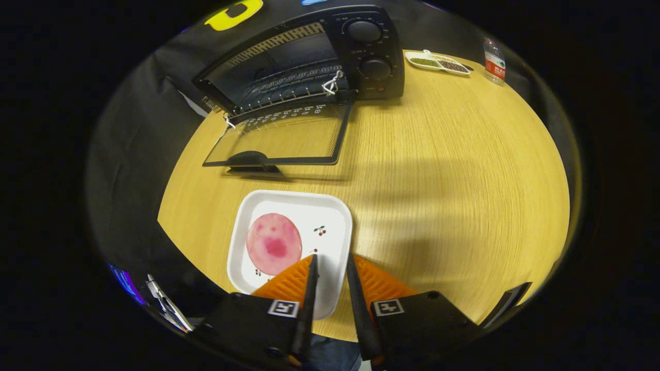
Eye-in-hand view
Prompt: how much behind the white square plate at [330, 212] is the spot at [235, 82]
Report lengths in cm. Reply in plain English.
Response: It's 4.4 cm farther away.

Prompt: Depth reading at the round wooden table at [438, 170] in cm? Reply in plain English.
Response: 16.0 cm from the camera.

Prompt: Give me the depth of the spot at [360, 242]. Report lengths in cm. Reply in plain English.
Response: Around 15.8 cm.

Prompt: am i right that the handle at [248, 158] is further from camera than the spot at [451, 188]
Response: yep

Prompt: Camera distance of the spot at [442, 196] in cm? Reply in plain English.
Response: Looks like 14.9 cm.

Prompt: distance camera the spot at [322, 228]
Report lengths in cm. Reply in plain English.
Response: Maybe 17.1 cm.

